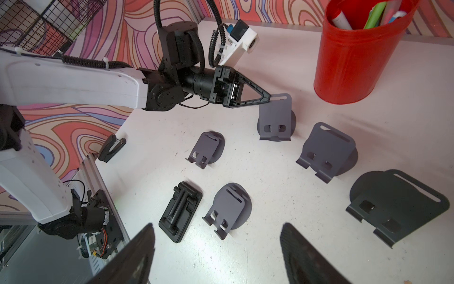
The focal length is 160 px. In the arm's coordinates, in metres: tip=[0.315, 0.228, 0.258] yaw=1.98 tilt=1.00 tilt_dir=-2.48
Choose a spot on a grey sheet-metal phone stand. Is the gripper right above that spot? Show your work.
Grey sheet-metal phone stand: pixel (229, 212)
Where the gripper would land: (268, 233)
Gap right in the picture ≈ -0.071 m
Gap up in the picture ≈ 0.034 m
Picture right, in the arm's axes = (cos(yaw), sin(yaw)) = (cos(1.98), sin(1.98)) = (-0.398, 0.917)
Picture up, in the arm's axes = (-sin(yaw), cos(yaw)) = (-0.917, -0.398)
Move = gap right * picture right + gap up * picture up = -0.071 * (-0.398, 0.917) + 0.034 * (-0.917, -0.398) = (-0.003, -0.079) m
New position = tip + move = (0.315, 0.228) + (-0.003, -0.079) = (0.312, 0.149) m
Distance to move = sqrt((-0.003)^2 + (-0.079)^2) = 0.079 m
Lined up (within 0.02 m)? 0.079 >= 0.02, so no
